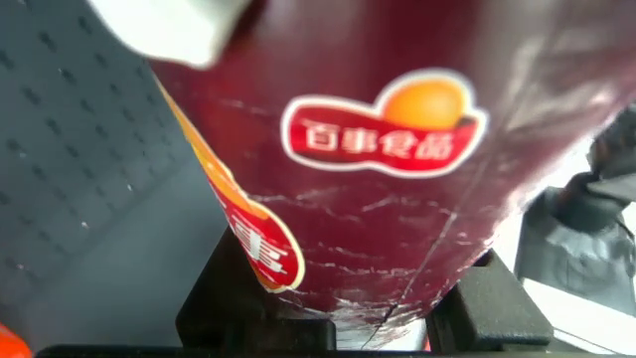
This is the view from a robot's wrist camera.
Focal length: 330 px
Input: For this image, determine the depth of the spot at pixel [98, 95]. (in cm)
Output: 23.9 cm from the camera.
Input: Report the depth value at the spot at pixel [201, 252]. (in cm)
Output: Looks like 29.5 cm.
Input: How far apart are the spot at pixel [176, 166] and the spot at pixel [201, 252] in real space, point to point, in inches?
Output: I'd say 3.9 in.
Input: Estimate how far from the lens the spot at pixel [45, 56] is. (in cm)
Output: I'd say 20.1 cm.
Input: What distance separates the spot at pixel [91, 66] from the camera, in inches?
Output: Approximately 8.9 in.
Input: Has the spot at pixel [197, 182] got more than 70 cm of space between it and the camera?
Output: nope
